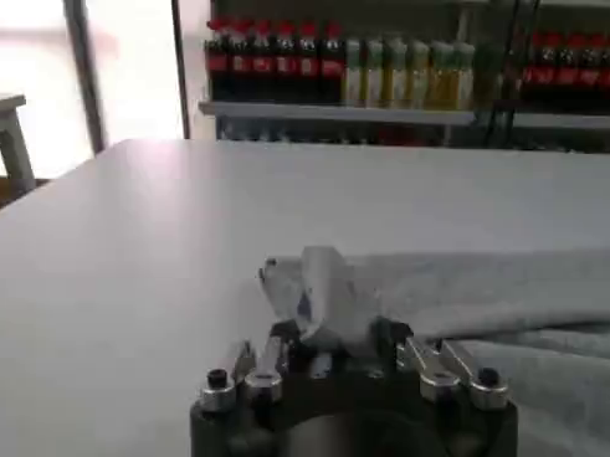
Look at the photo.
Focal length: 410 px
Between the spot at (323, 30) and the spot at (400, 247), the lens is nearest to the spot at (400, 247).
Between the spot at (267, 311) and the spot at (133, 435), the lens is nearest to the spot at (133, 435).
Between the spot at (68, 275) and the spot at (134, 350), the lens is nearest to the spot at (134, 350).
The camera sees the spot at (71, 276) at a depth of twenty-nine centimetres.
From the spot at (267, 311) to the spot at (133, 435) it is ten centimetres.
